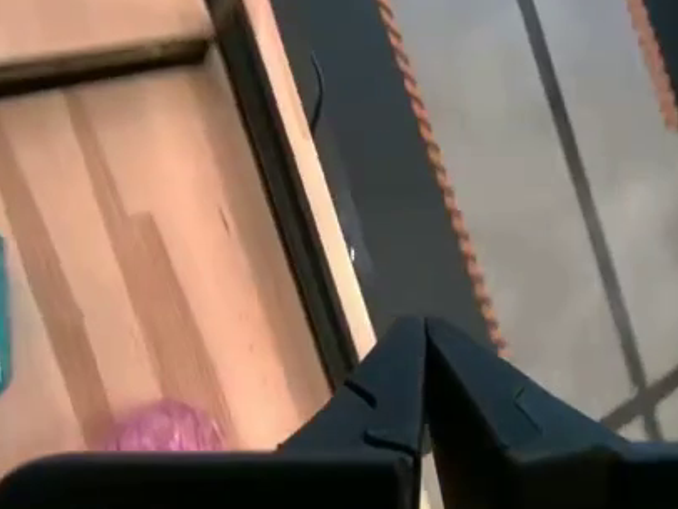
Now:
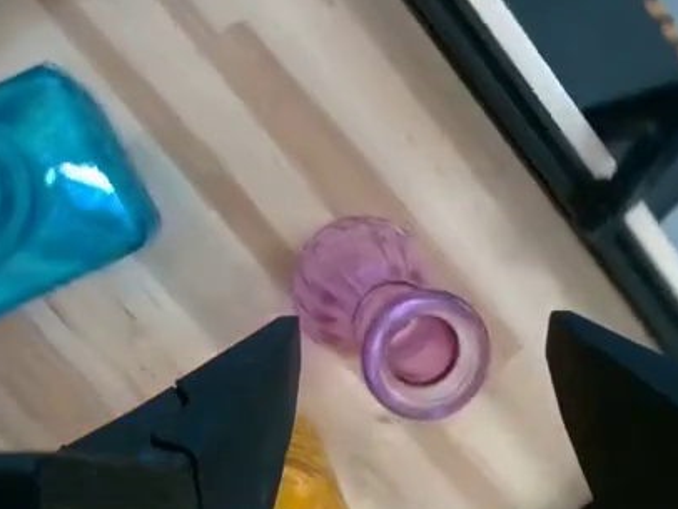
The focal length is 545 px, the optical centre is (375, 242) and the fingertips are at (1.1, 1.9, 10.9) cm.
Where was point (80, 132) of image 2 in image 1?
out of view
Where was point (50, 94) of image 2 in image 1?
out of view
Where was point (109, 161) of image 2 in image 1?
[3, 319]
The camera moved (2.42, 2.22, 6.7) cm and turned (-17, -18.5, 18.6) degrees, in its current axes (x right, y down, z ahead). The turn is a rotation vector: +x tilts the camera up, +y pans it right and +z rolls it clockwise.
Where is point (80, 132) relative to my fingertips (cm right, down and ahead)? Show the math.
Same point in image 1: out of view, so can't triangulate
Estimated depth ≈ 17.4 cm
Right of the camera = (x - centre x) * depth / focal length = (80 - 375) * 17.4 / 545 = -9.4 cm
Down from the camera = (y - centre y) * depth / focal length = (132 - 242) * 17.4 / 545 = -3.5 cm
From the fingertips = (right, down, depth) - fingertips = (-9.4, -3.5, 17.4) - (1.1, 1.9, 10.9) = (-10.5, -5.4, 6.5) cm
Between the fingers? no
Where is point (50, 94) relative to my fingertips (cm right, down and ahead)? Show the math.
Same point in image 1: out of view, so can't triangulate
Estimated depth ≈ 17.1 cm
Right of the camera = (x - centre x) * depth / focal length = (50 - 375) * 17.1 / 545 = -10.2 cm
Down from the camera = (y - centre y) * depth / focal length = (94 - 242) * 17.1 / 545 = -4.6 cm
From the fingertips = (right, down, depth) - fingertips = (-10.2, -4.6, 17.1) - (1.1, 1.9, 10.9) = (-11.3, -6.5, 6.2) cm
Between the fingers? no
